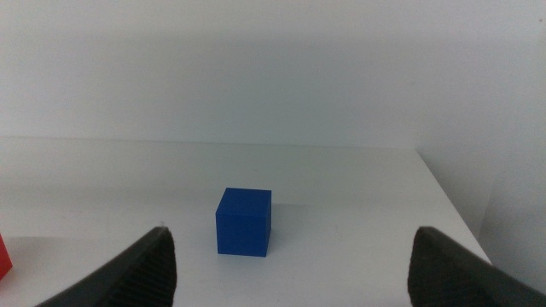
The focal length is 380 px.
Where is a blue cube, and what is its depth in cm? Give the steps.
Position in the image: (243, 221)
Endpoints: (241, 255), (245, 188)
Span in pixels = √((245 − 241)² + (255 − 188)²) = 67 px
Real span ≈ 6.9 cm
Depth = focal length × real span / span in pixels = 380 × 6.9 / 67 = 39.1 cm
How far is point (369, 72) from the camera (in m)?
0.61
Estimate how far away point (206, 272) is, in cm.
37.5
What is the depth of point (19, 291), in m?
0.35
